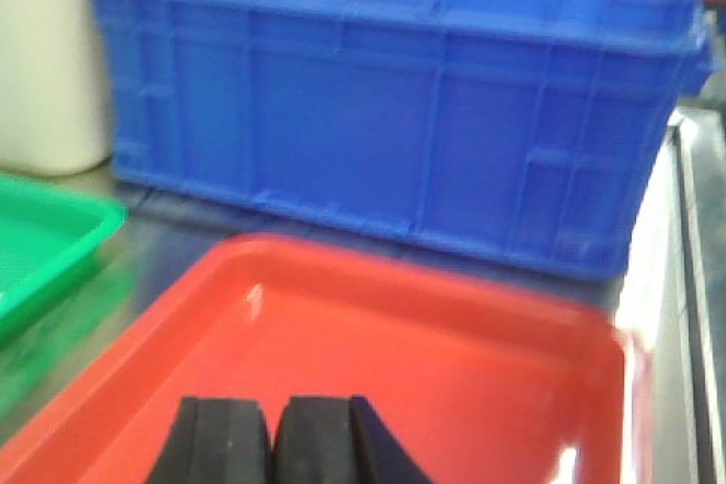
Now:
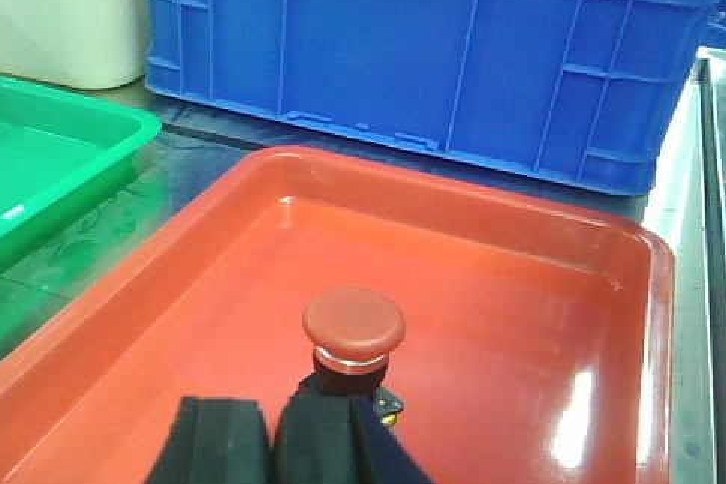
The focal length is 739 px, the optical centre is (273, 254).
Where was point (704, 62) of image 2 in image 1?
[676, 128]
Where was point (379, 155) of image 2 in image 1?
[348, 240]
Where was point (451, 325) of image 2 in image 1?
[425, 433]
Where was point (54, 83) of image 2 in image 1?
[19, 168]
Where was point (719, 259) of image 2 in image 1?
[695, 350]
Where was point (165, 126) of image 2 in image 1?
[132, 213]
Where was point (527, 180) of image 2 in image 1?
[499, 266]
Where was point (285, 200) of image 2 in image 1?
[255, 288]
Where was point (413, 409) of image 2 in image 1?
out of view
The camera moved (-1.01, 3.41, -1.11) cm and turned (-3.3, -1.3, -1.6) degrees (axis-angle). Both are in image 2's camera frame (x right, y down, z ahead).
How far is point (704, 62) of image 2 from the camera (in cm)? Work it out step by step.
In image 1: (676, 128)
Lens distortion: small
Without the rotation = (676, 128) rotated by (3.3, 1.3, 1.6) degrees = (707, 94)
Parallax in y = 94 − 62 = 32 px
Pixels from centre = 94 − 254 = -160 px
Depth = (focal length × move down − pixels from centre × move ahead) / parallax = (739 × 3.41 − (-160) × (-1.11)) / 32 = (2519.99 − 177.6) / 32 = 2342.39 / 32 = 73.2 cm
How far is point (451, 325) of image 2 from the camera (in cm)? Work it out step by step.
In image 1: (425, 433)
Lens distortion: small
Without the rotation = (425, 433) rotated by (3.3, 1.3, 1.6) degrees = (436, 394)
Parallax in y = 394 − 325 = 69 px
Pixels from centre = 394 − 254 = 140 px
Depth = (focal length × move down − pixels from centre × move ahead) / parallax = (739 × 3.41 − 140 × (-1.11)) / 69 = (2519.99 − (-155.4)) / 69 = 2675.39 / 69 = 38.8 cm
